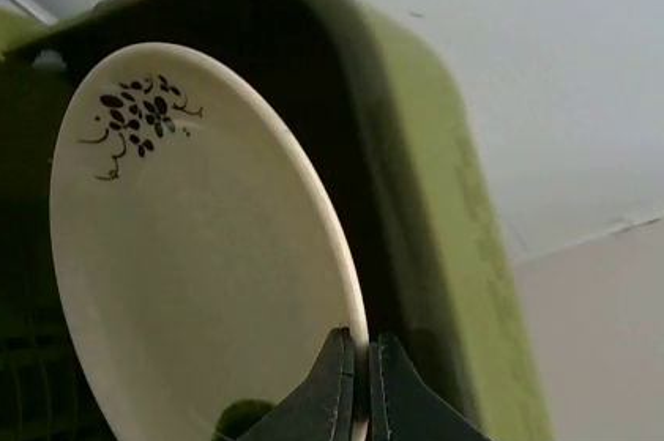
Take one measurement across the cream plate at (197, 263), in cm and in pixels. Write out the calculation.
True span ≈ 10.0 cm
Edge pixels: (109, 57), (255, 399)
Apparent span = √((255 − 109)² + (399 − 57)²) = 372 px
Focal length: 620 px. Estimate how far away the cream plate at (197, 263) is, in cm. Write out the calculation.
Depth = focal length × true span ÷ apparent span = 620 × 10.0 ÷ 372 = 16.7 cm
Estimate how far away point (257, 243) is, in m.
0.162
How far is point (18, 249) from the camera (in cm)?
36.3
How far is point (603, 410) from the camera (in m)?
0.584
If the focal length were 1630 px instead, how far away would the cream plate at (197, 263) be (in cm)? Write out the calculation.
Depth = focal length × true span ÷ apparent span = 1630 × 10.0 ÷ 372 = 43.8 cm
